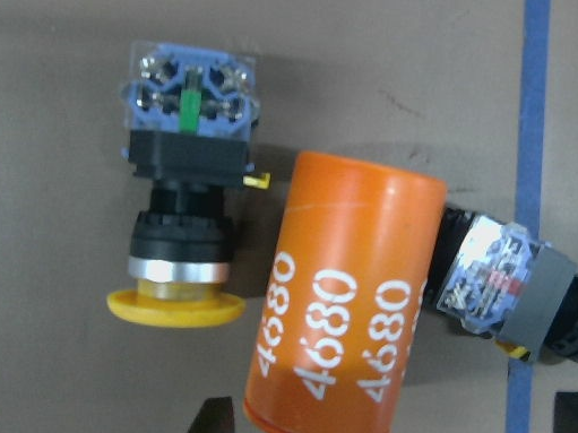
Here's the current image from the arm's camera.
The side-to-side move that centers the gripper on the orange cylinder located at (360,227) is 0.9 centimetres left.
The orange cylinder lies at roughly 13.5 centimetres from the camera.
